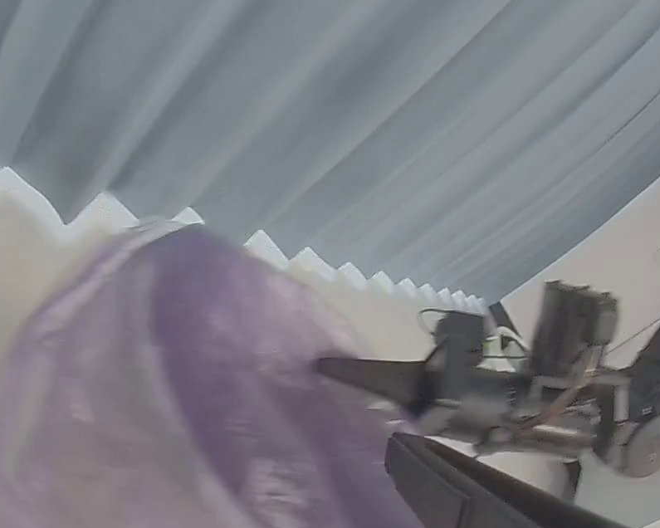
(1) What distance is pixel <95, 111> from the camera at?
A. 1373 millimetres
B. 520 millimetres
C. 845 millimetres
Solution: B. 520 millimetres
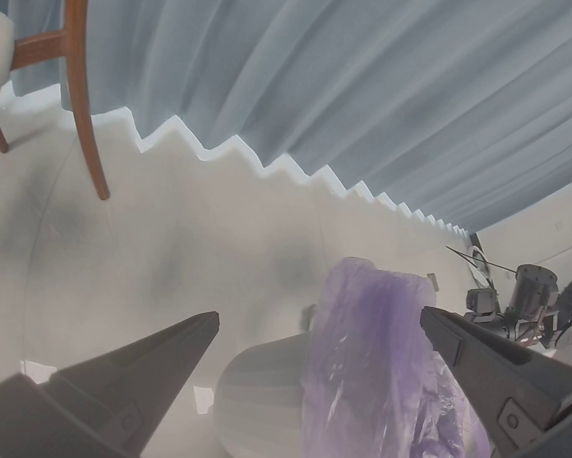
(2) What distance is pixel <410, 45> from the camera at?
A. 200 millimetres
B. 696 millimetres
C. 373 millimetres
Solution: C. 373 millimetres
